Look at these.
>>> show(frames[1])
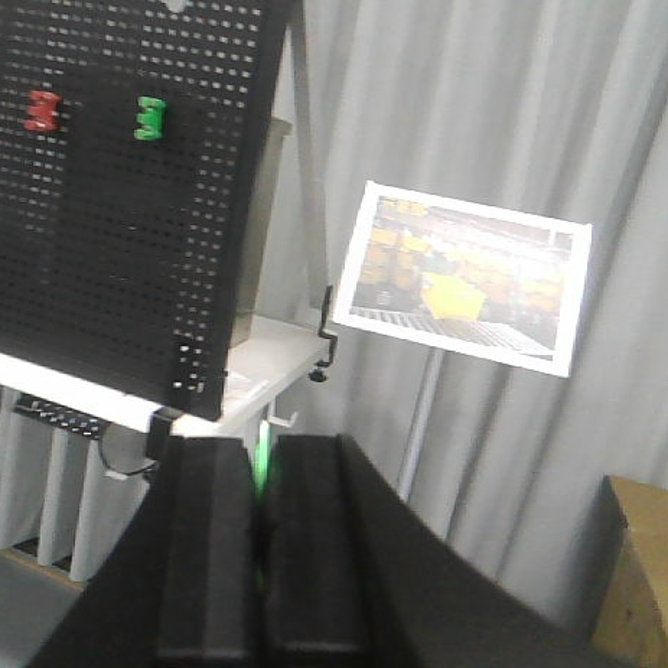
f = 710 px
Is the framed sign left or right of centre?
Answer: right
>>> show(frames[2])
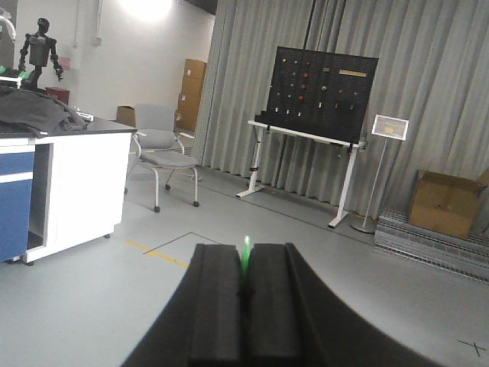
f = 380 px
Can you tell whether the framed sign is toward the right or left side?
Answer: right
